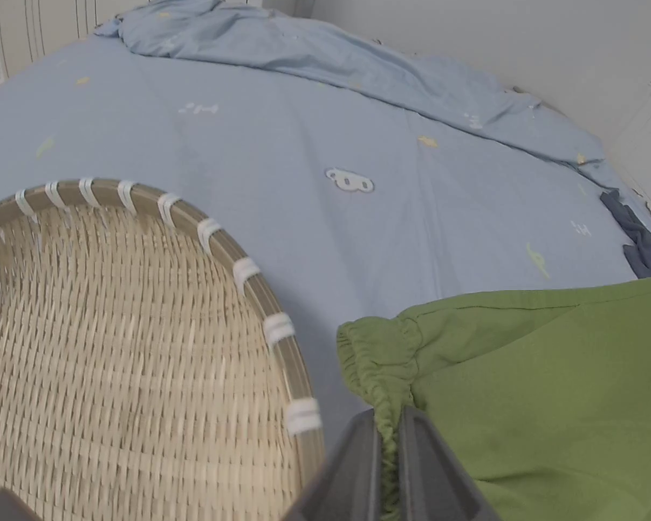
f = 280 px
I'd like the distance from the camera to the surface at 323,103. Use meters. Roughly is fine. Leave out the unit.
0.39

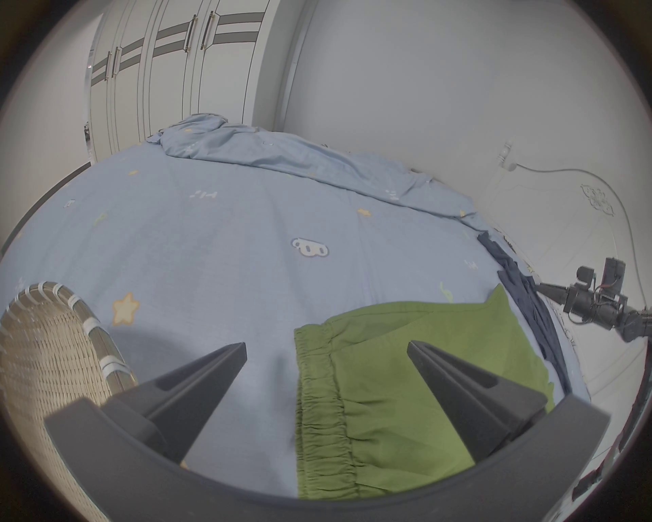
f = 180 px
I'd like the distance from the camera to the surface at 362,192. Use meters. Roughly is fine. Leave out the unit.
0.45

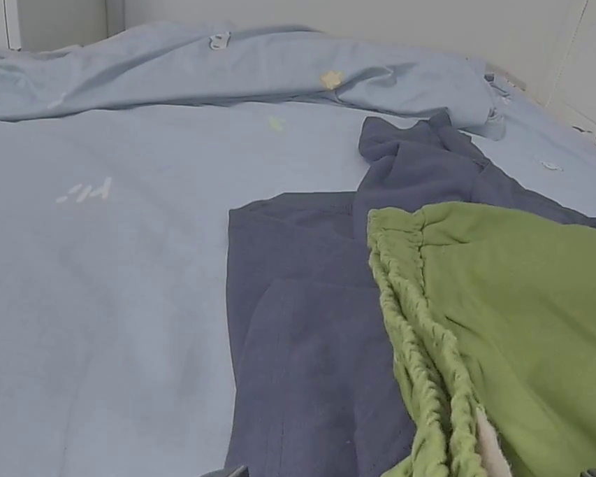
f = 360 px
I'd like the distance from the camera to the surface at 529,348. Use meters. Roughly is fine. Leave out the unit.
0.13

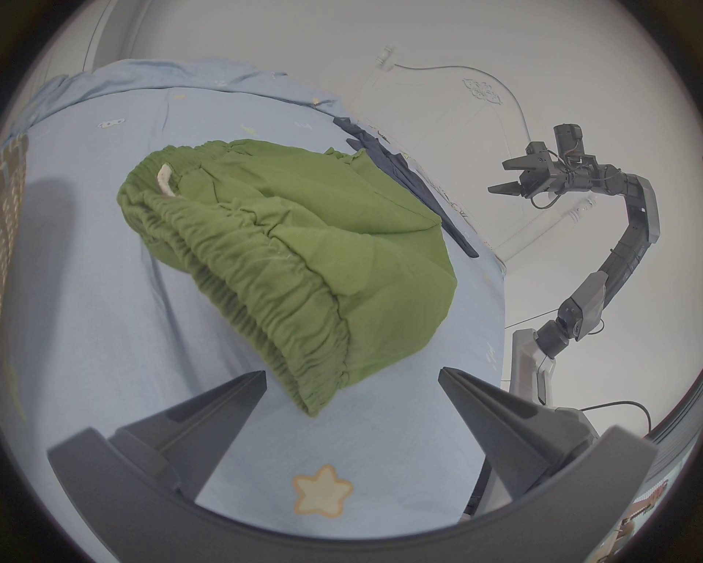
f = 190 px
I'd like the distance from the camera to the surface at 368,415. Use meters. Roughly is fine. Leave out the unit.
0.11

